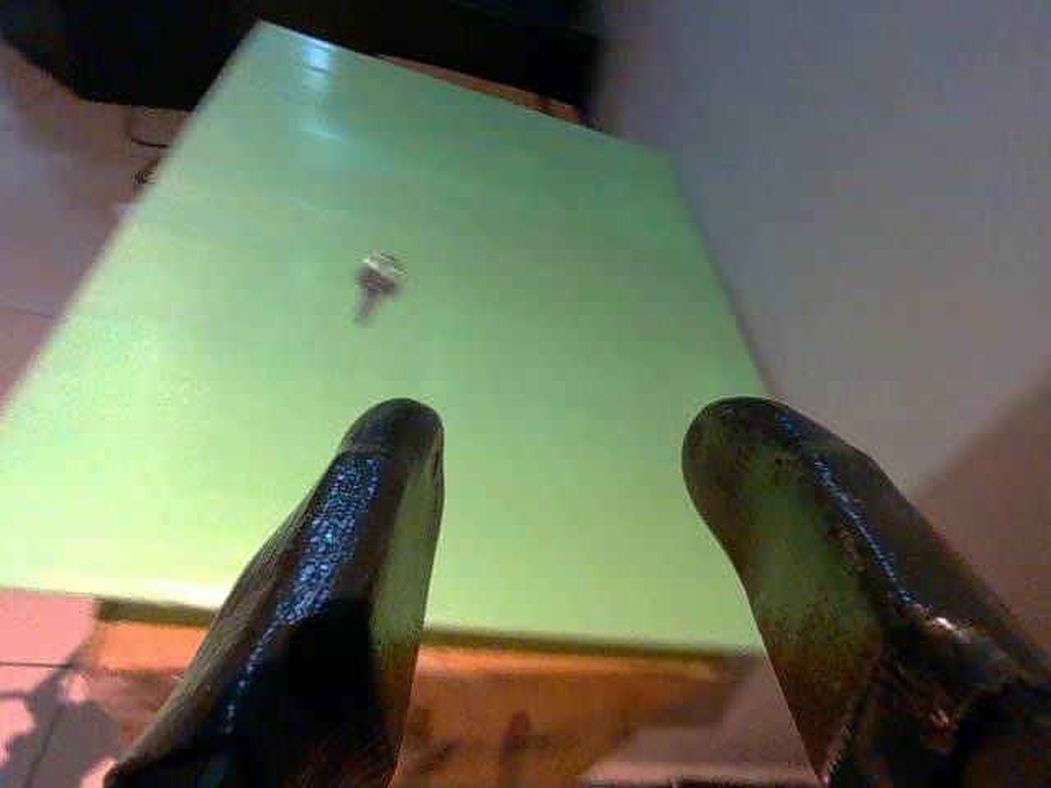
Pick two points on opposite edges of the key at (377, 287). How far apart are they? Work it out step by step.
True size: about 2.5 cm
Endpoints: (358, 287), (399, 289)
Size in pixels = sqrt((399 - 358)^2 + (289 - 287)^2) = 41 px
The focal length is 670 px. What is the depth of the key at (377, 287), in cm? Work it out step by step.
Depth = focal length * true size / size in pixels = 670 * 2.5 / 41 = 40.9 cm
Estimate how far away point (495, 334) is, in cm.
42.1
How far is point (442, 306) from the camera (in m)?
0.422
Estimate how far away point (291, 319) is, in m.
0.379
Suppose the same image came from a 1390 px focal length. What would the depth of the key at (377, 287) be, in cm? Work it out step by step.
Depth = focal length * true size / size in pixels = 1390 * 2.5 / 41 = 84.8 cm
